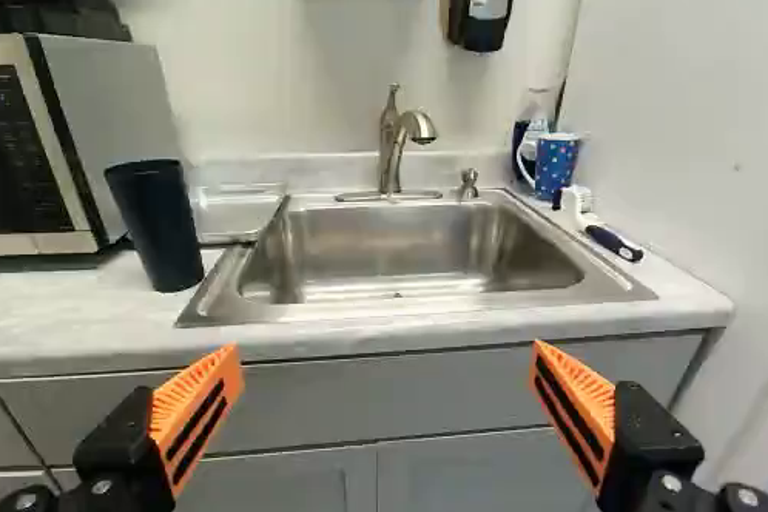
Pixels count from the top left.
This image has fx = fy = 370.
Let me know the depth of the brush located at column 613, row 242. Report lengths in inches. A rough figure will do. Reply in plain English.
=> The distance from the camera to the brush located at column 613, row 242 is 24 inches.
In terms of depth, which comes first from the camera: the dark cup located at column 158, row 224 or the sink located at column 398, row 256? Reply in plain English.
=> Out of the dark cup located at column 158, row 224 and the sink located at column 398, row 256, closest to the camera is the dark cup.
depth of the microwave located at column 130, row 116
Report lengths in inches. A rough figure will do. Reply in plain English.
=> The depth of the microwave located at column 130, row 116 is 26 inches.
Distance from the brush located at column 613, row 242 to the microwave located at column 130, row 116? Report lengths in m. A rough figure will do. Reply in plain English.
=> A string stretched from the microwave located at column 130, row 116 to the brush located at column 613, row 242 would measure 0.87 meters.
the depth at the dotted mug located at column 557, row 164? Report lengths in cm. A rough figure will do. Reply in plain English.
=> Looking through the camera, the dotted mug located at column 557, row 164 is about 83 centimeters away.
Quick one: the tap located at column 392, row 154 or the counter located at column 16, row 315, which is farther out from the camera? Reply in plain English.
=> Of the pair the counter located at column 16, row 315 and the tap located at column 392, row 154, the one farther out is the tap.
